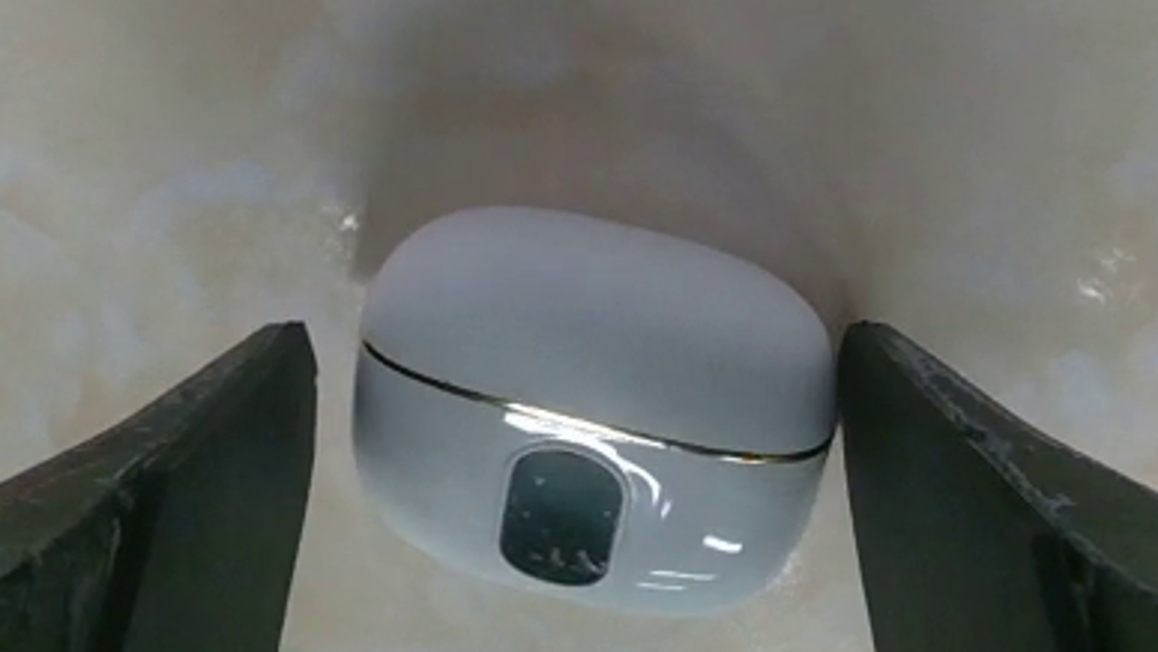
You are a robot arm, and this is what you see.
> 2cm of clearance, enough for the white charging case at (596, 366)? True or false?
False.
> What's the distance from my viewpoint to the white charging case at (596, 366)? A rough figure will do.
Close to 5in.
